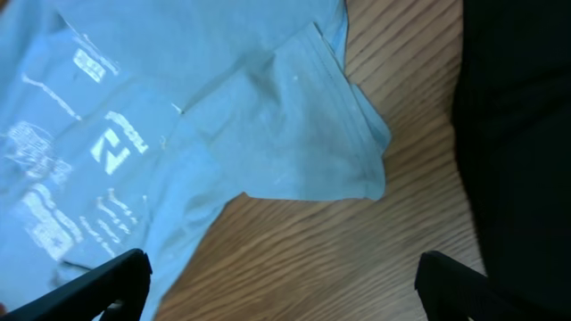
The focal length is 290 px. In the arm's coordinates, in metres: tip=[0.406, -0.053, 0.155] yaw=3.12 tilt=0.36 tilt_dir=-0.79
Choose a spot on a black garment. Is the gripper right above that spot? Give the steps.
Black garment: pixel (512, 99)
Spot straight below the gripper: (333, 167)
Offset right in the picture ≈ 0.123 m
Offset up in the picture ≈ 0.057 m
Picture right, in the arm's axes = (cos(yaw), sin(yaw)) = (cos(3.12), sin(3.12)) = (-1.000, 0.022)
Picture up, in the arm's axes = (-sin(yaw), cos(yaw)) = (-0.022, -1.000)
Move = offset right × picture right + offset up × picture up = 0.123 × (-1.000, 0.022) + 0.057 × (-0.022, -1.000) = (-0.124, -0.054) m
Target = tip + move = (0.406, -0.053) + (-0.124, -0.054) = (0.282, -0.107) m
Distance to move = √((-0.124)² + (-0.054)²) = 0.135 m
Lined up (within 0.02 m)? 0.135 ≥ 0.02, so no
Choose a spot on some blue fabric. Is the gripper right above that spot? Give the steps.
Blue fabric: pixel (181, 103)
Spot straight below the gripper: (333, 167)
Offset right in the picture ≈ -0.148 m
Offset up in the picture ≈ 0.054 m
Picture right, in the arm's axes = (cos(yaw), sin(yaw)) = (cos(3.12), sin(3.12)) = (-1.000, 0.022)
Picture up, in the arm's axes = (-sin(yaw), cos(yaw)) = (-0.022, -1.000)
Move = offset right × picture right + offset up × picture up = -0.148 × (-1.000, 0.022) + 0.054 × (-0.022, -1.000) = (0.147, -0.057) m
Target = tip + move = (0.406, -0.053) + (0.147, -0.057) = (0.553, -0.110) m
Distance to move = √(0.147² + (-0.057)²) = 0.158 m
Lined up (within 0.02 m)? 0.158 ≥ 0.02, so no
